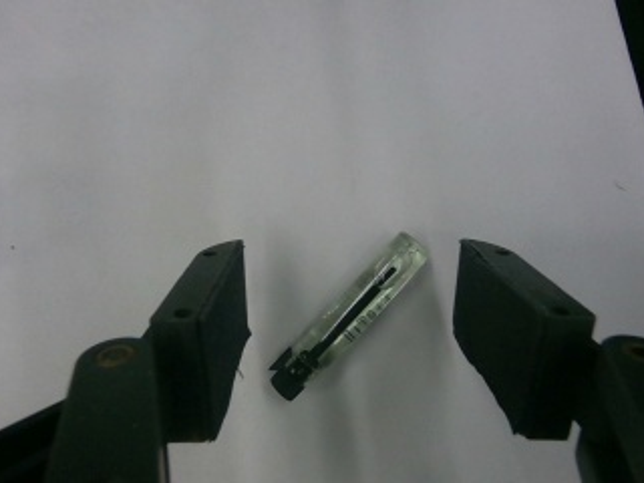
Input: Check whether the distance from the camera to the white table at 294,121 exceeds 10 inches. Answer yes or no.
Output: No
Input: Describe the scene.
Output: A small clear vial with a black cap lies diagonally on a plain white surface. Two dark gripper fingers reach in from the left and right, with the vial between them.
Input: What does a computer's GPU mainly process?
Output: Graphics and images
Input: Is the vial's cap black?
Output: Yes, the vial has a black cap.
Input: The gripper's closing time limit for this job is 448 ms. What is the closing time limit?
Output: 448 ms
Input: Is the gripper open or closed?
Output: Open
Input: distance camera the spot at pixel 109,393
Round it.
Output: 2 inches from the camera.
